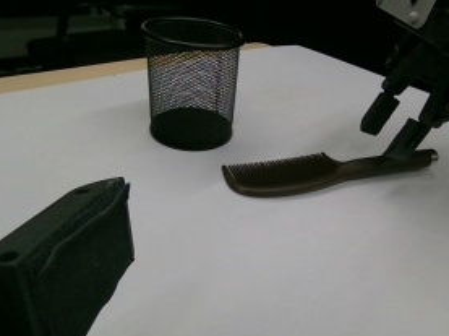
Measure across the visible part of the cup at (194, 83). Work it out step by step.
Physical span ≈ 7.5 cm
Endpoints: (149, 83), (235, 83)
Span in pixels = 235 − 149 = 86 px
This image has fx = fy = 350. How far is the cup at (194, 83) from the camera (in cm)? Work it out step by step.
Depth = focal length × physical span ÷ span in pixels = 350 × 7.5 ÷ 86 = 30.5 cm
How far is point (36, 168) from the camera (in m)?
0.279
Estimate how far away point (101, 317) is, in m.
0.187
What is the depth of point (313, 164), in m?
0.332
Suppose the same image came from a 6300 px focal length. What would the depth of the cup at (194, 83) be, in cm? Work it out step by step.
Depth = focal length × physical span ÷ span in pixels = 6300 × 7.5 ÷ 86 = 549.4 cm
